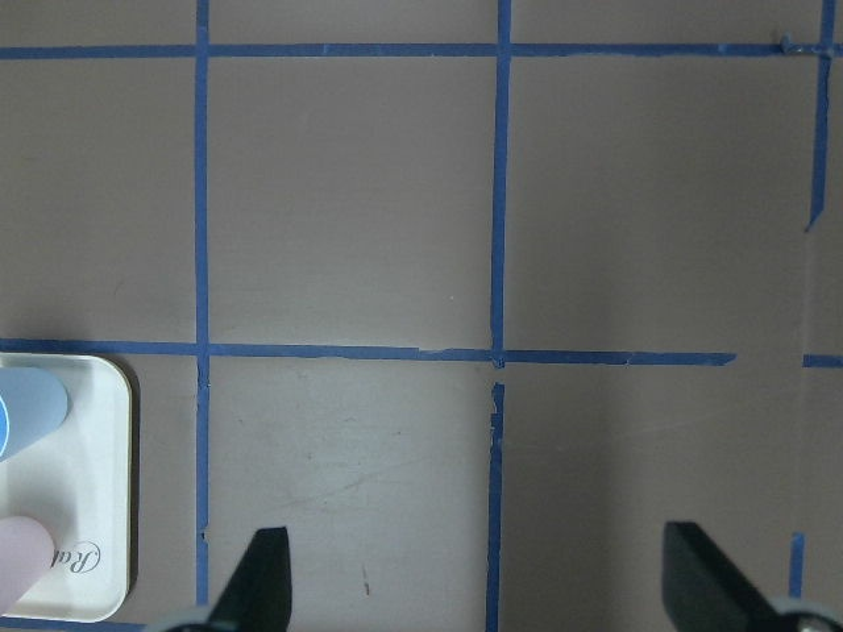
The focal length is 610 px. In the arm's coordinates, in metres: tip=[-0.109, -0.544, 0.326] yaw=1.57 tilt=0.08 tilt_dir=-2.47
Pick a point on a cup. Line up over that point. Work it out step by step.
Cup: at (33, 395)
Where the gripper would land: (462, 372)
Error right in the picture: about -0.324 m
Error up in the picture: about -0.011 m
Picture right, in the arm's axes = (cos(yaw), sin(yaw)) = (cos(1.57), sin(1.57)) = (0.001, 1.000)
Picture up, in the arm's axes = (-sin(yaw), cos(yaw)) = (-1.000, 0.001)
Move = error right * picture right + error up * picture up = -0.324 * (0.001, 1.000) + (-0.011) * (-1.000, 0.001) = (0.011, -0.324) m
New position = tip + move = (-0.109, -0.544) + (0.011, -0.324) = (-0.098, -0.868) m
Distance to move = sqrt(0.011^2 + (-0.324)^2) = 0.324 m
Lined up already (within 0.02 m)? 0.324 >= 0.02, so no
